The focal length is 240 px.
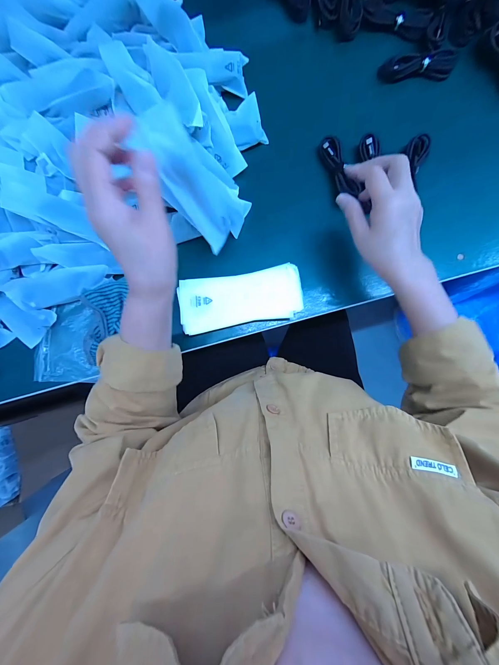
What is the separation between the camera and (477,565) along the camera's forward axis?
0.147m

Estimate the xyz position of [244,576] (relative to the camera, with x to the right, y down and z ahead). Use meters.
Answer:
(-0.003, 0.142, 0.142)

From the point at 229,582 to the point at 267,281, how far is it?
32.0 cm

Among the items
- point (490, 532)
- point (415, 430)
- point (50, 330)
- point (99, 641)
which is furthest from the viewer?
point (50, 330)

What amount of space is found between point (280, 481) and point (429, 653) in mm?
97

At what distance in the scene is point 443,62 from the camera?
38.1cm

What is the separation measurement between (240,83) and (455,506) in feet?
1.901

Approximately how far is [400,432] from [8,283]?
0.529 m

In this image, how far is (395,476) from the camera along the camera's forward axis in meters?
0.194

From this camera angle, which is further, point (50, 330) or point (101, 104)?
point (50, 330)

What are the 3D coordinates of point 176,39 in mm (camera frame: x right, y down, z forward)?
(-111, -446, 371)

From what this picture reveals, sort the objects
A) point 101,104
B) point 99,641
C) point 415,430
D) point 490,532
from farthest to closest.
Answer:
point 101,104
point 415,430
point 490,532
point 99,641

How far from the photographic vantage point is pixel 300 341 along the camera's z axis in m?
0.720

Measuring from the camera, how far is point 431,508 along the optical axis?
0.173 metres

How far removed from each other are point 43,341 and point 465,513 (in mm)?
531

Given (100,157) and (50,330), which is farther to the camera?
(50,330)

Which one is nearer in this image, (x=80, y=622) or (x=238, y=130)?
(x=80, y=622)

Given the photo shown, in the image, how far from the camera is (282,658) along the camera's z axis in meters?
0.114

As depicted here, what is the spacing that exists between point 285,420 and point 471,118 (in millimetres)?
601

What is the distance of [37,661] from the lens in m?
0.119

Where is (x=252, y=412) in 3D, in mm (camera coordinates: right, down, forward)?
(3, 77, 233)

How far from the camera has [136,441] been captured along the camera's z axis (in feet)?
0.816

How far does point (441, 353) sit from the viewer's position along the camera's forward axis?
11.32 inches
